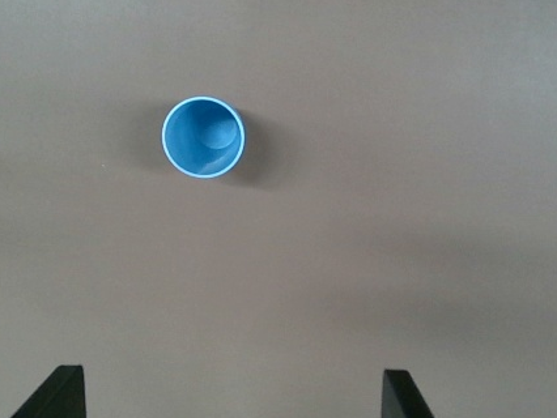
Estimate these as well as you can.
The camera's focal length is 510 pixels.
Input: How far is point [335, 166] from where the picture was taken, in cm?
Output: Approx. 59.5 cm.
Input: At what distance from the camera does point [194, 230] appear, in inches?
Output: Approx. 24.2 in.
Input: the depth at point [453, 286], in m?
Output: Approx. 0.632 m.
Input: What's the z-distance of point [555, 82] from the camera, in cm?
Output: Approx. 57.0 cm.
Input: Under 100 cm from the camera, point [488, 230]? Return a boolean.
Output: True
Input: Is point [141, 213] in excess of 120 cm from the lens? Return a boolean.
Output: False
